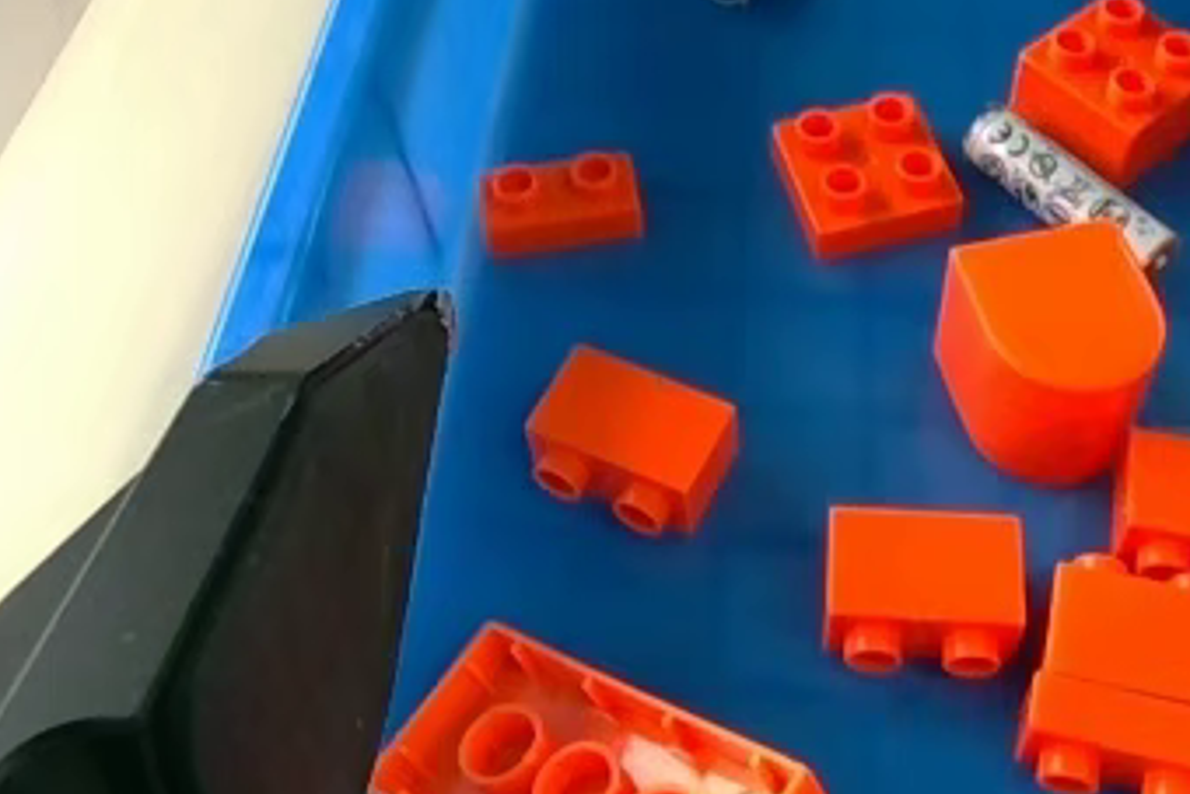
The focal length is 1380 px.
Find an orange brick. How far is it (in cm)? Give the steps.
Pixel: (925, 582)
Edge pixels: (828, 587), (1024, 597)
Span in the image = √((1024 - 828)² + (597 - 587)²) = 196 px
Physical span ≈ 2.9 cm
Depth = focal length · physical span / span in the image = 1380 · 2.9 / 196 = 20.4 cm
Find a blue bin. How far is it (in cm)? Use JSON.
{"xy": [519, 19], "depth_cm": 29.8}
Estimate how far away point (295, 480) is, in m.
0.07
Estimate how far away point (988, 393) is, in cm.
22.0
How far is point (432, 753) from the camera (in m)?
0.18
